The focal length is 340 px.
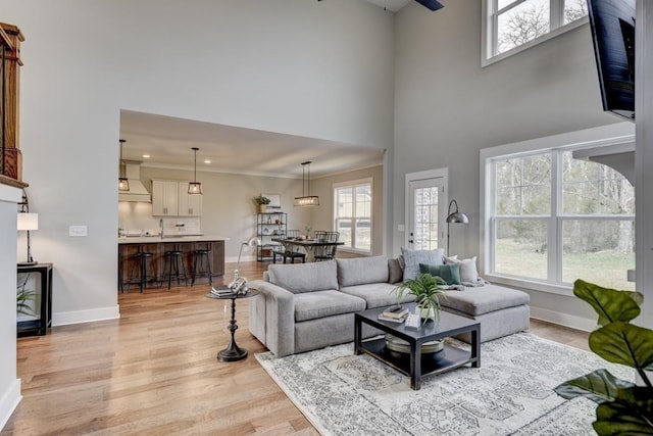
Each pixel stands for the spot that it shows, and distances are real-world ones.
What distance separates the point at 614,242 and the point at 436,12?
4.61 m

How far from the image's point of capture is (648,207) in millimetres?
1042

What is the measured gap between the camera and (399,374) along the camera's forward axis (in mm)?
2793

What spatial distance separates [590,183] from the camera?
409 centimetres

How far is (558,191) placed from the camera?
4371mm

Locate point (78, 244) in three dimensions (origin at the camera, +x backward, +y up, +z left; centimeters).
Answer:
(-423, -33, 310)

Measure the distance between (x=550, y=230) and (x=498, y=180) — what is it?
41.4 inches

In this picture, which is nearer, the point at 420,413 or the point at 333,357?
the point at 420,413

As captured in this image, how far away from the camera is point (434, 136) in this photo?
19.7 feet

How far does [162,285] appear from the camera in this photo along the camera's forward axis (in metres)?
6.37

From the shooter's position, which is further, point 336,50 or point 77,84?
point 336,50

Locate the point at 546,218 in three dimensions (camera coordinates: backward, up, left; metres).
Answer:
(-4.48, 0.00, -2.91)

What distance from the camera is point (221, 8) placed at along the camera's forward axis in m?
5.05

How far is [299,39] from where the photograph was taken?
5738 millimetres

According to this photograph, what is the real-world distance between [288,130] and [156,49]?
7.00 ft

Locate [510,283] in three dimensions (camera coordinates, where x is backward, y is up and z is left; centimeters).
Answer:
(-484, -93, -263)

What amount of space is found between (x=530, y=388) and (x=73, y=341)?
171 inches

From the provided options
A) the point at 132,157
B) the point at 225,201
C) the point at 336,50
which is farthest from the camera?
the point at 225,201

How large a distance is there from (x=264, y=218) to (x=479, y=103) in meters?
7.18

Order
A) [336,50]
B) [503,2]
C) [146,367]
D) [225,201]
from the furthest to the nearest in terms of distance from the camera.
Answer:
[225,201] → [336,50] → [503,2] → [146,367]

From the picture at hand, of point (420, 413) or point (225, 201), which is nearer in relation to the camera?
point (420, 413)

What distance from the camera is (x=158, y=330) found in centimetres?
391

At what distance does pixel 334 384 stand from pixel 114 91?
14.5 feet
